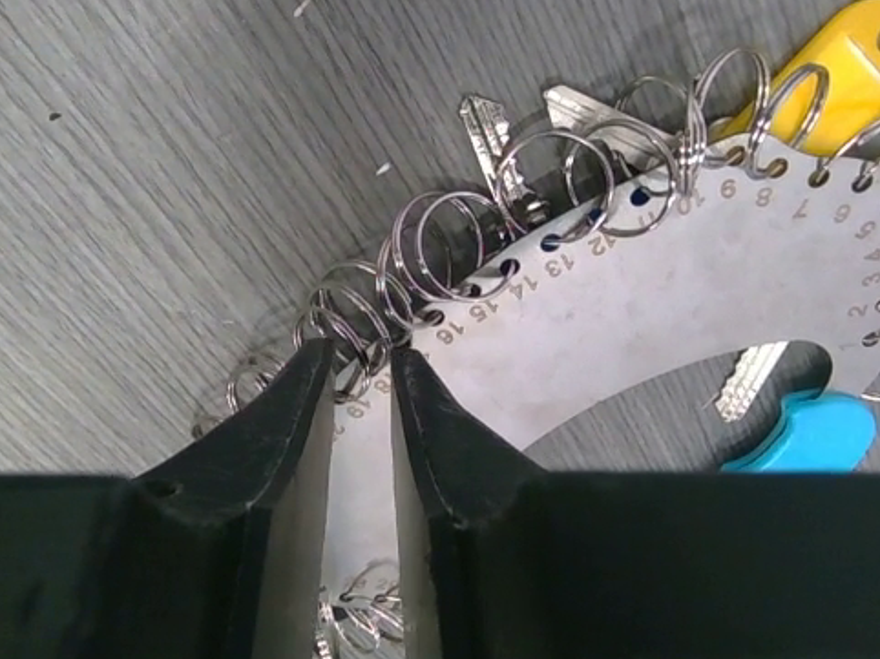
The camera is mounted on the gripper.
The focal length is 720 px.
Which side of centre, right or left, is the only one the yellow tag at (873, 46) is absent from? Left.
Moving your eyes upward from the bottom of the picture, which do you hit first: the yellow tag at (873, 46) or the blue tag at (826, 429)? The blue tag.
Would pulling the blue tag at (826, 429) to the left bring it closer to the centre of the photo? Yes.
If the camera wanted to lean toward the yellow tag at (873, 46), which way would it lean, right or left? Right.
